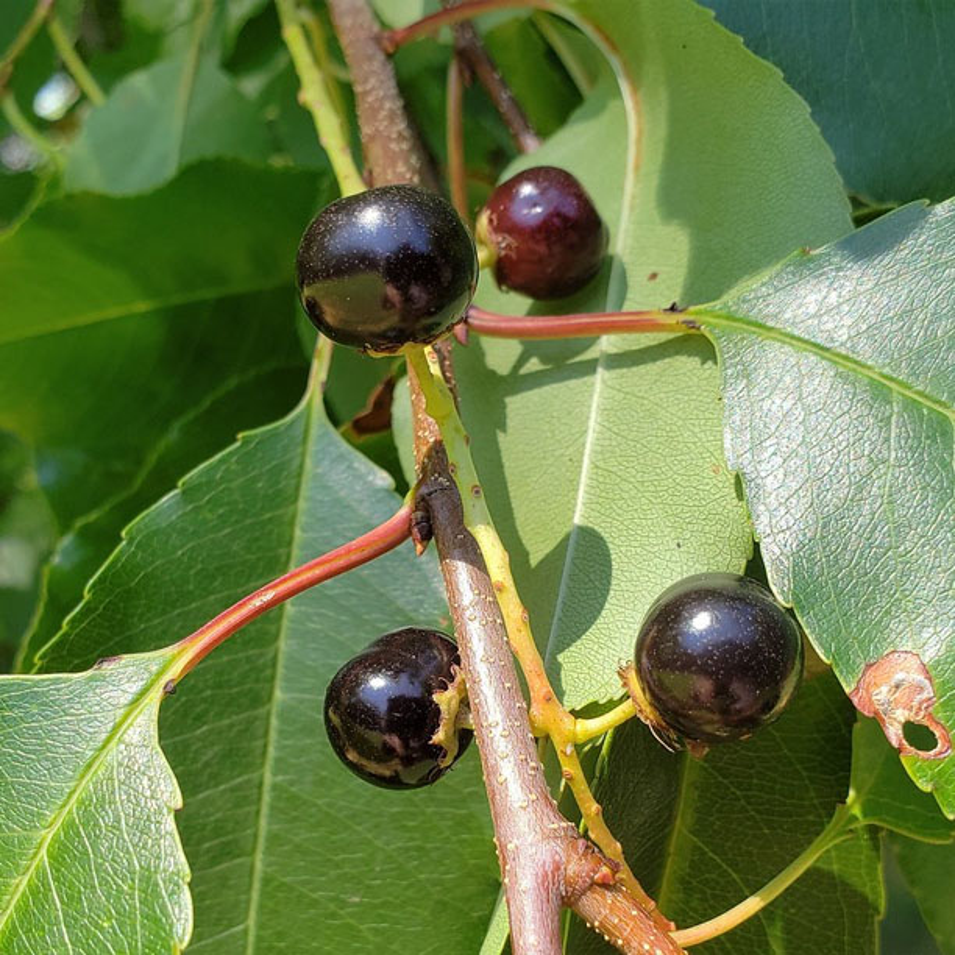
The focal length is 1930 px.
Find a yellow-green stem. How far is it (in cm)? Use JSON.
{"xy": [517, 614], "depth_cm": 9.7}
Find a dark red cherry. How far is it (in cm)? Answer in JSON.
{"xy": [386, 269], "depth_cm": 9.6}
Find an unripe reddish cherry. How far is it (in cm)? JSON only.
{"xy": [542, 233], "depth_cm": 11.7}
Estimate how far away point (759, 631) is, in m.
0.10
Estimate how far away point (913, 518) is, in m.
0.10
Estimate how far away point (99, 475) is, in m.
0.16
